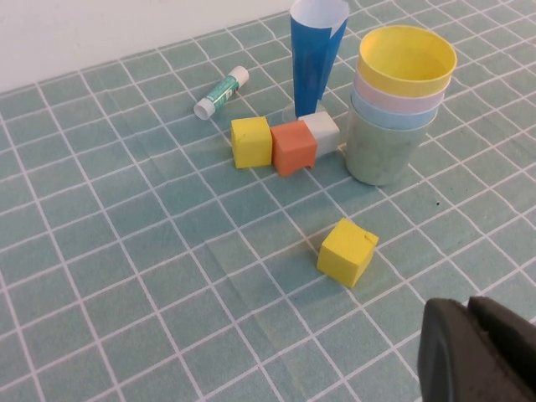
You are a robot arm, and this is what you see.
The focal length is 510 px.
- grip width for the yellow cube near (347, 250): 4 cm
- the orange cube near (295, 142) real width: 4 cm
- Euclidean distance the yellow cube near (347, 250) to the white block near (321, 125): 15 cm
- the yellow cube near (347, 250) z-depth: 40 cm
